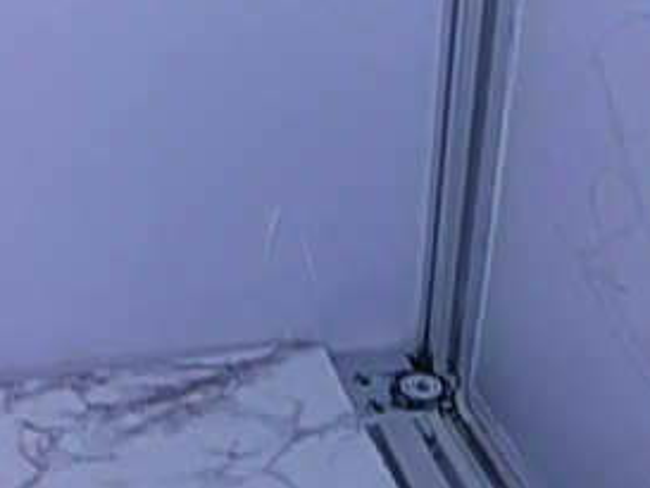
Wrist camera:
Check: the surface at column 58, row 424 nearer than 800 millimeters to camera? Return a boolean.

True

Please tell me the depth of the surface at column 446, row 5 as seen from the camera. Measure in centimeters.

45.5

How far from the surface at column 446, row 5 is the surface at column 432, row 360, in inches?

9.1

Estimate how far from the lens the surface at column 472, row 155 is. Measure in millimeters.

476

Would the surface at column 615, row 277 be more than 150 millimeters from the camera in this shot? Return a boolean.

True

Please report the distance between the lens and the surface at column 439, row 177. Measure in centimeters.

49.8

